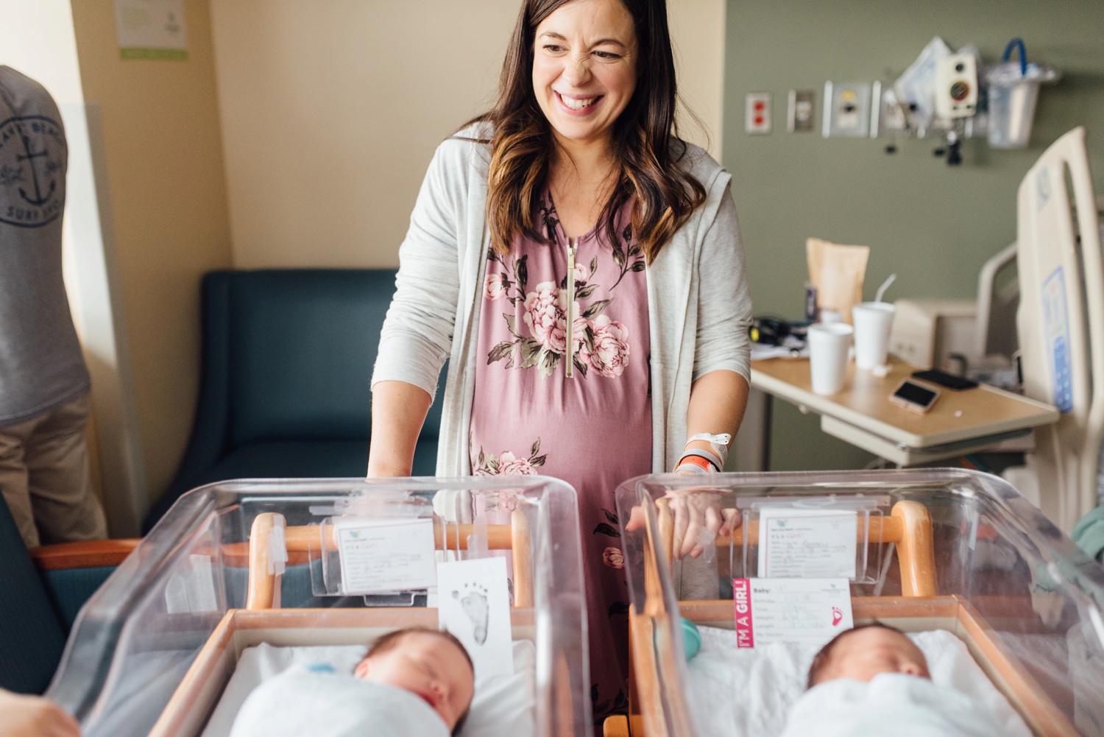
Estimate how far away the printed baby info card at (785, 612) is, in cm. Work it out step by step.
Endpoints: (734, 614), (852, 609)
Real span ≈ 12.4 cm
Span in the image = √((852 − 734)² + (614 − 609)²) = 118 px
Focal length ≈ 850 px
Depth = focal length × real span / span in the image = 850 × 12.4 / 118 = 89.3 cm
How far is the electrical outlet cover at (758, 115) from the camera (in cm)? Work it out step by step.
Endpoints: (758, 92), (758, 134)
Real span ≈ 15.1 cm
Span in the image = 134 − 92 = 42 px
Depth = focal length × real span / span in the image = 850 × 15.1 / 42 = 305.6 cm
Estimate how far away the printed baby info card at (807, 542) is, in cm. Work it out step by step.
Endpoints: (758, 542), (857, 542)
Real span ≈ 10.7 cm
Span in the image = 857 − 758 = 99 px
Depth = focal length × real span / span in the image = 850 × 10.7 / 99 = 91.9 cm
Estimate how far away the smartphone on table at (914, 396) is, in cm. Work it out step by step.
Endpoints: (896, 388), (934, 404)
Real span ≈ 10.3 cm
Span in the image = √((934 − 896)² + (404 − 388)²) = 41 px
Depth = focal length × real span / span in the image = 850 × 10.3 / 41 = 213.5 cm
